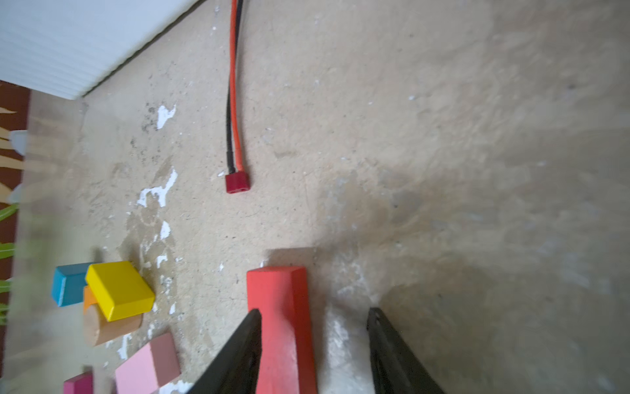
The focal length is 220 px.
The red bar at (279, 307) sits 4 inches from the camera.
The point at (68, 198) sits 12 inches from the camera.
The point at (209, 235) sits 6 inches from the camera.
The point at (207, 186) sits 6 inches from the camera.
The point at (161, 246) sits 7 inches from the camera.
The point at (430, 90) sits 4 inches from the camera.
